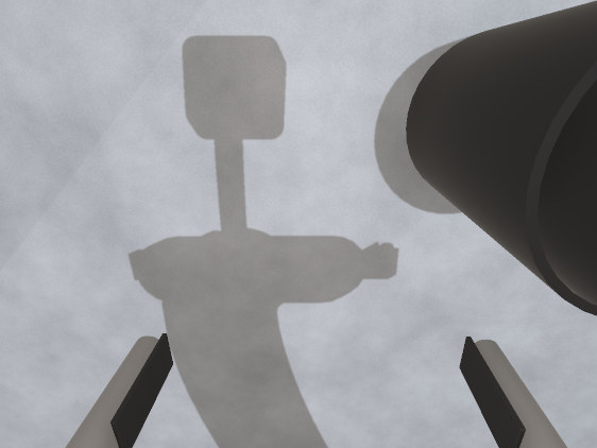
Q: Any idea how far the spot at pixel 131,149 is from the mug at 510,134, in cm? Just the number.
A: 18.2
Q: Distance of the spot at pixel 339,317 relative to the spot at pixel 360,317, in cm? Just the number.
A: 1.5
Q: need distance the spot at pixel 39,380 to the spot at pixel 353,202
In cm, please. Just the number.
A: 27.1
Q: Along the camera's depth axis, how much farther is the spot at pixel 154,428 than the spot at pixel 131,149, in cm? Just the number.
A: 9.2
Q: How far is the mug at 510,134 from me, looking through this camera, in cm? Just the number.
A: 8.8
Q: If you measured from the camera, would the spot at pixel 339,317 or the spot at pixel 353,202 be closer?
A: spot at pixel 353,202
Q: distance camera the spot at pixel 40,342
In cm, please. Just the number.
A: 24.6
